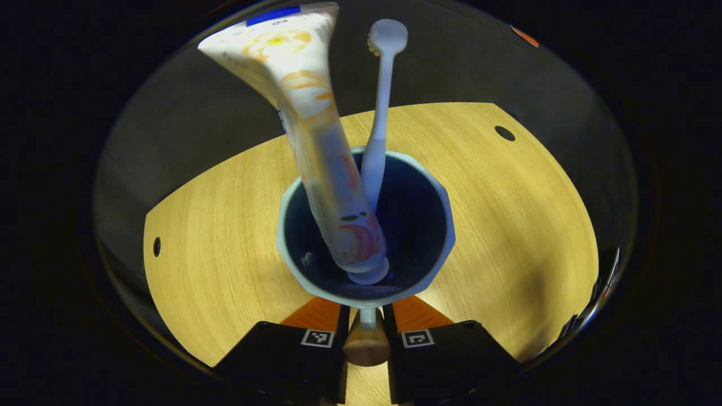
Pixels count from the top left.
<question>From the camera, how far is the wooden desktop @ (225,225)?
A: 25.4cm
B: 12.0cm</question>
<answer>A</answer>
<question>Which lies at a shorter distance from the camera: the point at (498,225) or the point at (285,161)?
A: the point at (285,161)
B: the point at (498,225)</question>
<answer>B</answer>
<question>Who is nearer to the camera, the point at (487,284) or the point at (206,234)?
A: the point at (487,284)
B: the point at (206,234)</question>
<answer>A</answer>
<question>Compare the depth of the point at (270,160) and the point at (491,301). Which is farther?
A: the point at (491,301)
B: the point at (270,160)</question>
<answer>B</answer>
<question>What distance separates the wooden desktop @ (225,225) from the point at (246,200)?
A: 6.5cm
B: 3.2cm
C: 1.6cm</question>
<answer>A</answer>
